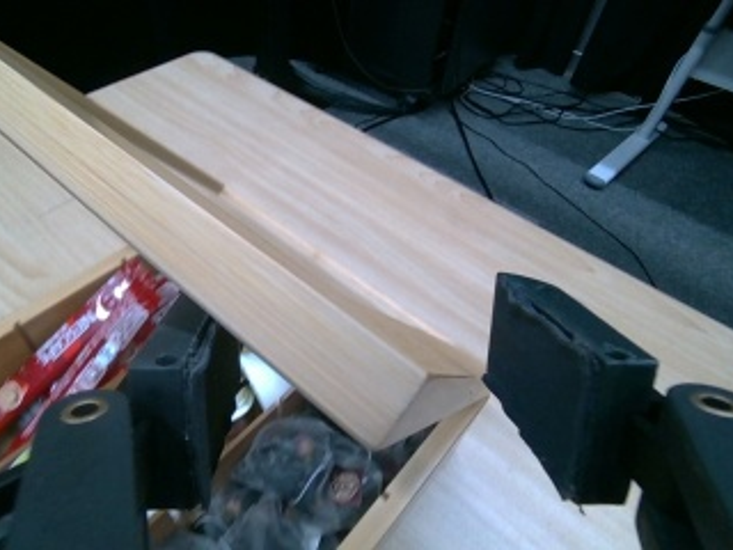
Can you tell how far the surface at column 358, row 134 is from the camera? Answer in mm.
546
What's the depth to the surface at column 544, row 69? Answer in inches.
83.6
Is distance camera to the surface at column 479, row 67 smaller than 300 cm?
Yes.
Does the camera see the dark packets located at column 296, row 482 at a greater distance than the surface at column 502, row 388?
Yes.
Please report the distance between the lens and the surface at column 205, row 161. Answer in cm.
48.6
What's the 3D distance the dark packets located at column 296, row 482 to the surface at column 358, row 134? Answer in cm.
40.1
